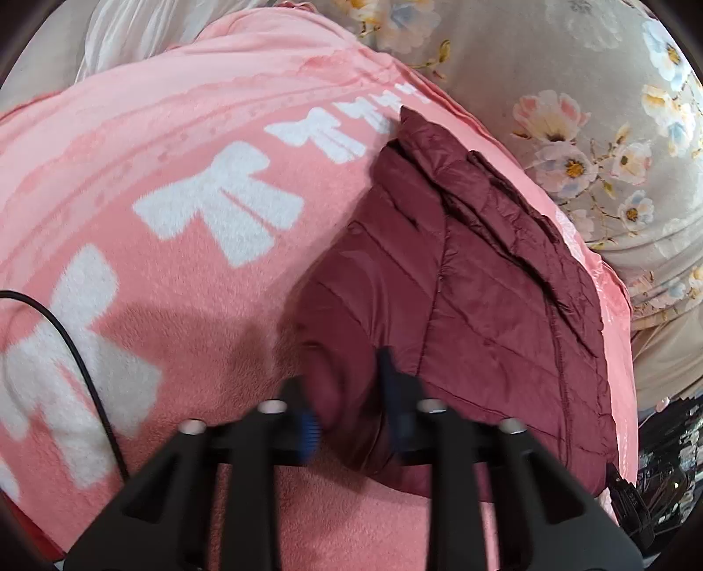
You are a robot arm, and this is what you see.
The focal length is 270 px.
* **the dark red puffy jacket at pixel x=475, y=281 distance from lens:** 0.203 m
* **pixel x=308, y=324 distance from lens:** 0.118 m
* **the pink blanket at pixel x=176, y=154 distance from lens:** 0.157 m
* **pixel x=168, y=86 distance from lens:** 0.198 m
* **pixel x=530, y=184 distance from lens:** 0.564 m
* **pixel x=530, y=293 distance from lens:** 0.243 m
